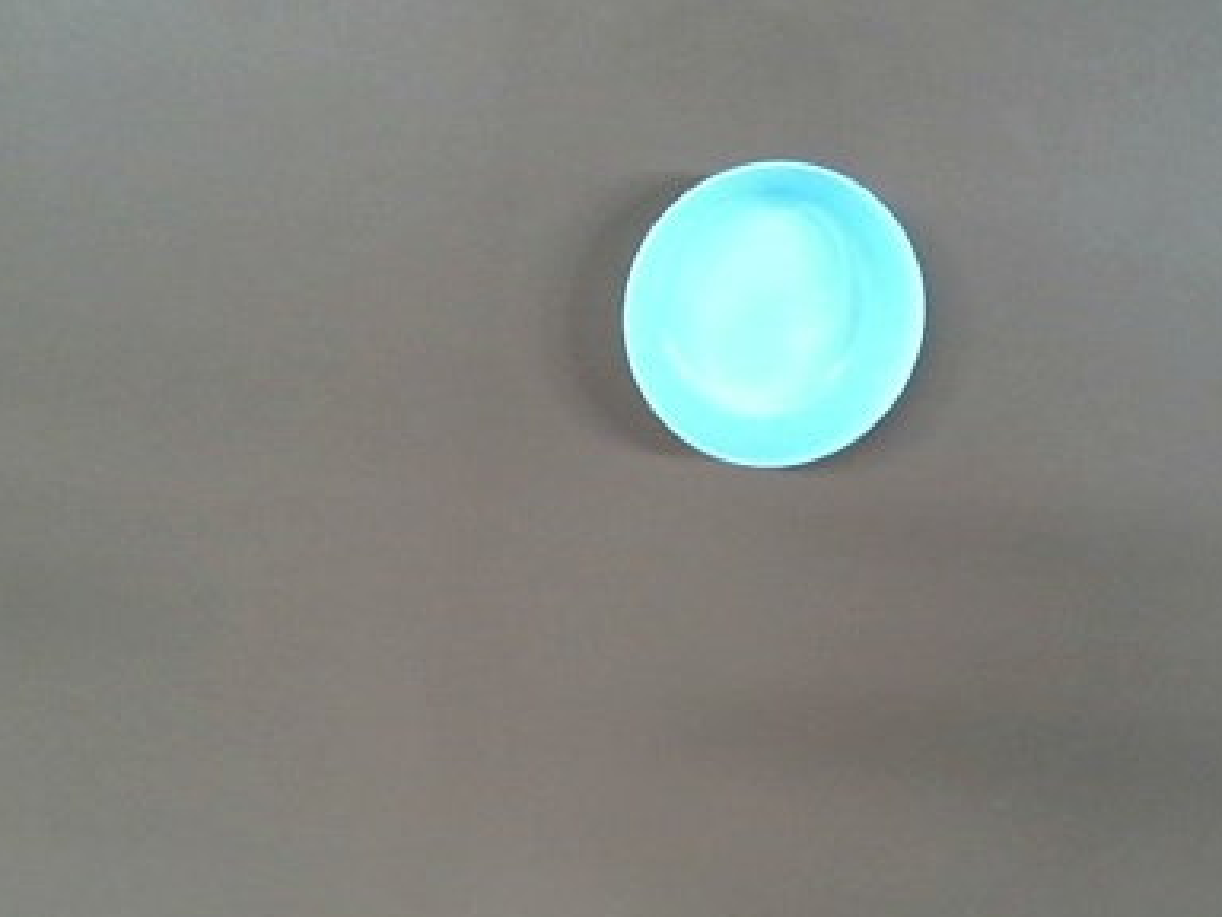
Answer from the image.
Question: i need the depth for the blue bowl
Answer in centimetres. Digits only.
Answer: 52.6

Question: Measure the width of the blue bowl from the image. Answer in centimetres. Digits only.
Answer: 12.3

